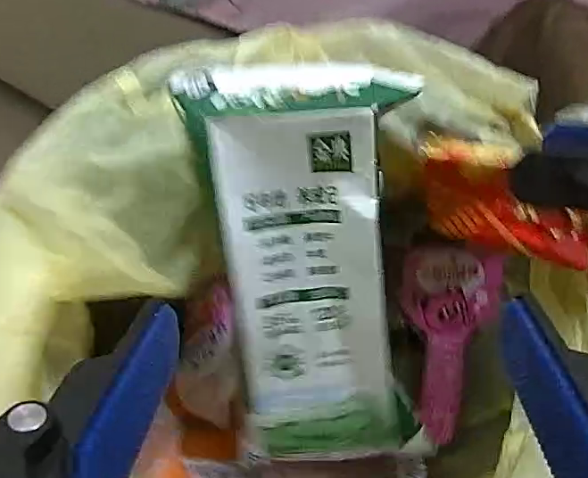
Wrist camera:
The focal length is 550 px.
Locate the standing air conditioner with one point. Standing air conditioner not found.
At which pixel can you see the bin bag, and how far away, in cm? 48,227, 14 centimetres
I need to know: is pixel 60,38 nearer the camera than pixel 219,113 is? No.
